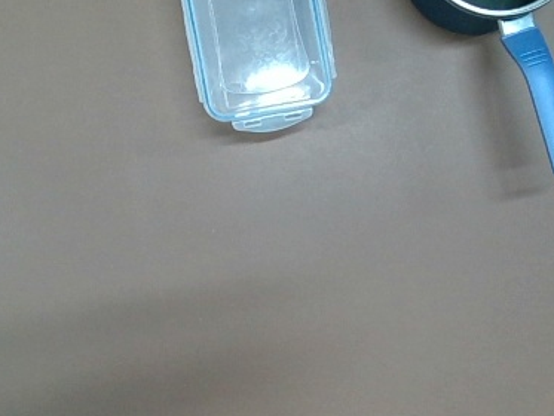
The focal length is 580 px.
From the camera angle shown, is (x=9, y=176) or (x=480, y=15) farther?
(x=9, y=176)

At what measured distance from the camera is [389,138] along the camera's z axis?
2.110 ft

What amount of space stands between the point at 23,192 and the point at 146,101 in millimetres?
173

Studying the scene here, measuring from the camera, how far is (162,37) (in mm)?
645

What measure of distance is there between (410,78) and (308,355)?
0.332 meters

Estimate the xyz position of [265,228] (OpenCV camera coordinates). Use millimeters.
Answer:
(-13, 23, 646)

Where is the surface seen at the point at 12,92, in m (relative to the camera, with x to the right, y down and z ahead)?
(-0.294, -0.128, 0.647)

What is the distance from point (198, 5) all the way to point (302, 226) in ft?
0.839

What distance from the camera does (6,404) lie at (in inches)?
25.72

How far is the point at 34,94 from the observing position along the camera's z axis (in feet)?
2.122

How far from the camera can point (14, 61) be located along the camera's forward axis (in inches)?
25.45

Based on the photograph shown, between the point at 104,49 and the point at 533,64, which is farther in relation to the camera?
the point at 104,49

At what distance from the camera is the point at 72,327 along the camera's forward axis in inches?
25.62

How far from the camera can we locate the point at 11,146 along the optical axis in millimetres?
648

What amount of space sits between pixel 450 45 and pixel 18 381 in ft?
2.033

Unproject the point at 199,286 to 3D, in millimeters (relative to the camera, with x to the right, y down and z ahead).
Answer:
(-87, 89, 648)

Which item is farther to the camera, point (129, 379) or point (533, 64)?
point (129, 379)

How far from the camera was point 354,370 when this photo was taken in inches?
25.45

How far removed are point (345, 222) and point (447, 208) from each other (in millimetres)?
116

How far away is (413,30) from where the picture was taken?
0.641 m

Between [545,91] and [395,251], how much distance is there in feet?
0.735
